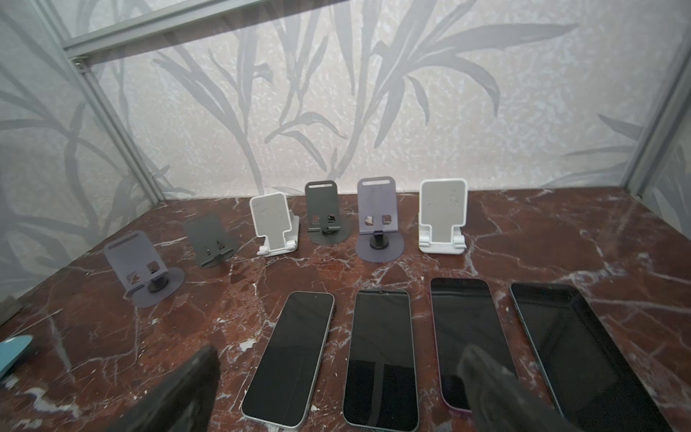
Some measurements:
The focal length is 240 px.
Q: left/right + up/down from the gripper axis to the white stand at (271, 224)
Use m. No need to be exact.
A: left: 0.11 m / down: 0.12 m
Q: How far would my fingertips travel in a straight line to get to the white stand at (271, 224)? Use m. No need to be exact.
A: 0.36 m
